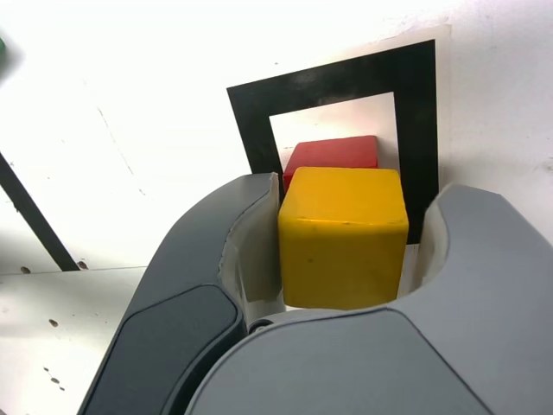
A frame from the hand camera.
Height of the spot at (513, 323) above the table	124mm
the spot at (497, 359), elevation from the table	131mm
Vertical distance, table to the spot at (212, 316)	127mm
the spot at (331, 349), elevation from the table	133mm
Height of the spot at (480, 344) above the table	129mm
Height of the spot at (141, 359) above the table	137mm
